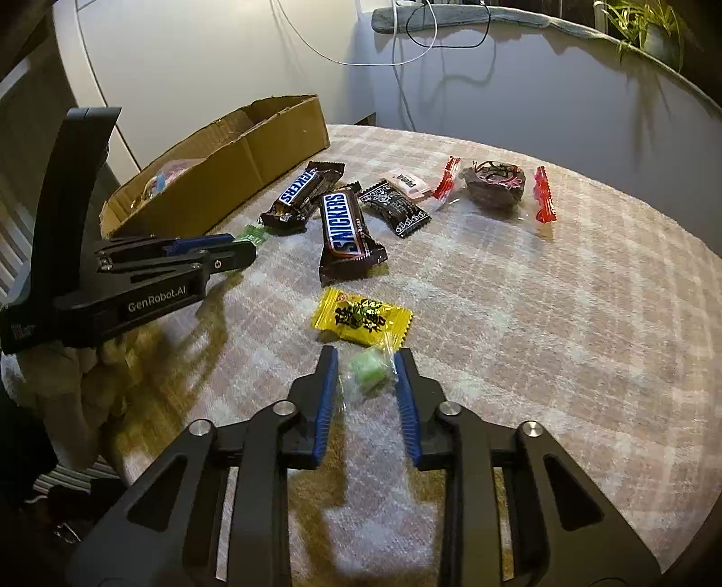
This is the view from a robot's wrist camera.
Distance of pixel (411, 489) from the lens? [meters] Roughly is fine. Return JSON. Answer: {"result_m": 0.09}
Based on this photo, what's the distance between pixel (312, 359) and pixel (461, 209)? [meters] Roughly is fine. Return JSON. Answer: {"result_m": 0.14}
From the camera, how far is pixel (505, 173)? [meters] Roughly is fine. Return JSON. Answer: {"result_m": 0.16}
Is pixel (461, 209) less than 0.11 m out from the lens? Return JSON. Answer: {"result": false}
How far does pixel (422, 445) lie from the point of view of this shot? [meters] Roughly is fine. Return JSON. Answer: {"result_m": 0.07}
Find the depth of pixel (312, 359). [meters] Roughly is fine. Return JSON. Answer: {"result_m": 0.14}
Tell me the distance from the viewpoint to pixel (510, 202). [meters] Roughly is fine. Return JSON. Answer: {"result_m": 0.17}
